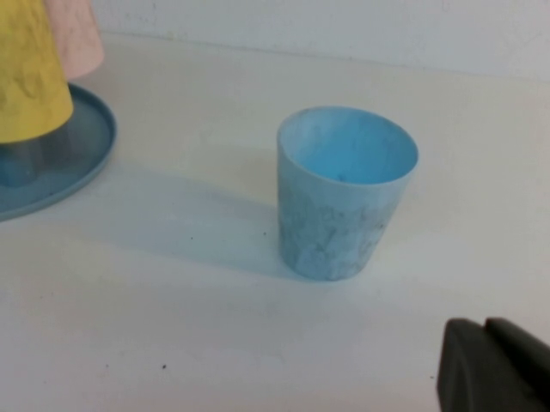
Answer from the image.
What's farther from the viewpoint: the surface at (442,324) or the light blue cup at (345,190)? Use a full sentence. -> Of the surface at (442,324) and the light blue cup at (345,190), the one with the larger depth is the surface at (442,324).
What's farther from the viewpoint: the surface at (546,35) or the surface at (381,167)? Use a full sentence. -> Of the surface at (546,35) and the surface at (381,167), the one with the larger depth is the surface at (546,35).
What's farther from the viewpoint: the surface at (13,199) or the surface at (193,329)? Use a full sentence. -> Of the surface at (13,199) and the surface at (193,329), the one with the larger depth is the surface at (13,199).
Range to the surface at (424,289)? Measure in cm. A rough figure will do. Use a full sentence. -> From where the picture was taken, the surface at (424,289) is about 34 centimeters away.
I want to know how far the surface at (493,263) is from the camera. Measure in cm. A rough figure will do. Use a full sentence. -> Along the camera's viewing axis, the surface at (493,263) is 36 centimeters out.
